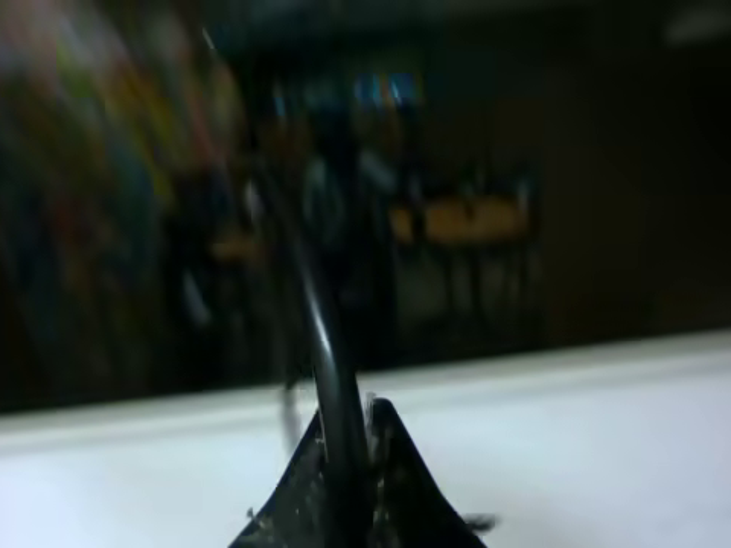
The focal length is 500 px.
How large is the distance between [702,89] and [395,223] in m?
0.403

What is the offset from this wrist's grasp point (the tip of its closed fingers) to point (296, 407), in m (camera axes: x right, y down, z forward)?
(-0.085, 0.136, 0.534)

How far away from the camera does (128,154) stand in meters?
0.624

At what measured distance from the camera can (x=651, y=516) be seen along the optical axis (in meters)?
0.713

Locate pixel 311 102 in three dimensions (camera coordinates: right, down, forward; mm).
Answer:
(-67, -211, 603)

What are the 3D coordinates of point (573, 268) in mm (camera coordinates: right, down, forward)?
(280, -7, 677)

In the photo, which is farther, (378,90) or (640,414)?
(640,414)

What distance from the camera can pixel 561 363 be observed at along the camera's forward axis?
652 mm

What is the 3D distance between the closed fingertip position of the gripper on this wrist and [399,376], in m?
0.569

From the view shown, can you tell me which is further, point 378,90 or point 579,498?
point 579,498

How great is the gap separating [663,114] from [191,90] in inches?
22.92

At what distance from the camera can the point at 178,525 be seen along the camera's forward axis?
2.131 ft

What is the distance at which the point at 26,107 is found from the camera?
1.978 ft

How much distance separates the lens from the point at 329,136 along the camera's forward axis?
61.6 centimetres

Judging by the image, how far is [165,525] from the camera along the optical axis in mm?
649

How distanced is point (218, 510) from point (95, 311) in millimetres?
327

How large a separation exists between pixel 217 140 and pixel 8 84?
0.269 meters

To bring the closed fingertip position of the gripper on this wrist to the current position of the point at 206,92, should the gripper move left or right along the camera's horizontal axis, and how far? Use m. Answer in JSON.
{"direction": "left", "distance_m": 0.192}

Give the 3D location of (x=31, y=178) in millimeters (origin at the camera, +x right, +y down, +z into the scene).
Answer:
(-444, -127, 633)

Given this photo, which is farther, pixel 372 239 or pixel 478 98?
pixel 372 239

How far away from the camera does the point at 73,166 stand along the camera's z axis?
629 mm

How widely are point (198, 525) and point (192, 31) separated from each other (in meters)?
0.632

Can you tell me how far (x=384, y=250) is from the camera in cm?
66.1

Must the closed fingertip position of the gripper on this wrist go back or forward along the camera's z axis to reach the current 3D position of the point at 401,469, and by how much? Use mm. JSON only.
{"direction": "back", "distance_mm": 24}

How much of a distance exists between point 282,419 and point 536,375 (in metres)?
0.330
